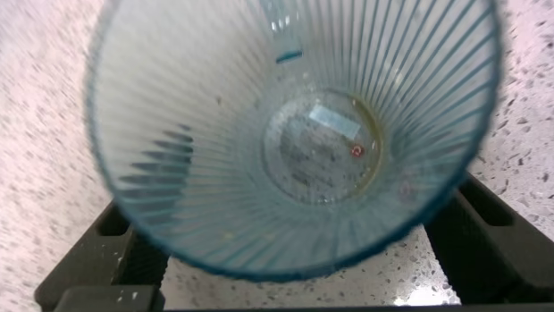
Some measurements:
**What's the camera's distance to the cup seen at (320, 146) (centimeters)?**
15.1 cm from the camera.

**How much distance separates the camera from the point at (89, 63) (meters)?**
Roughly 0.212 m from the viewpoint.

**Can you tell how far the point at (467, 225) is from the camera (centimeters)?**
It's about 8.2 cm away.

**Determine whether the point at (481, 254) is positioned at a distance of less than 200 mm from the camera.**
yes

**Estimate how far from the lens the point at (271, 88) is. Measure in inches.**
6.0 in from the camera.

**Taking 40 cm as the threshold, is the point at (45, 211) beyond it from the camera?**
no

